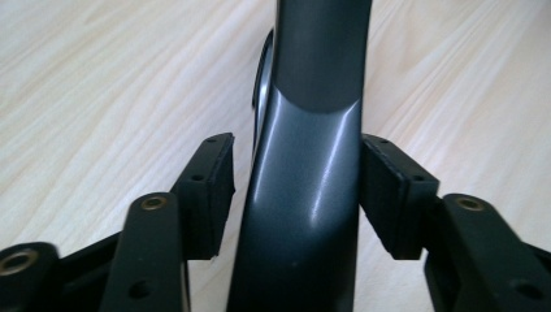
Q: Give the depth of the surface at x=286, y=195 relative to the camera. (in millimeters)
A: 85 millimeters.
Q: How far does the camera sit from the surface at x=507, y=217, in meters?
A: 0.170 meters.
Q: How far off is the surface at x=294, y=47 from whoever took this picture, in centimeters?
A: 9.0 centimeters.
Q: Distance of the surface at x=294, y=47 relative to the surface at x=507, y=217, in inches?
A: 6.8 inches.
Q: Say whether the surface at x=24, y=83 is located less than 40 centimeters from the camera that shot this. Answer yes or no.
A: Yes.
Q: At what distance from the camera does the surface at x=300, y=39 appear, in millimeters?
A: 90 millimeters.
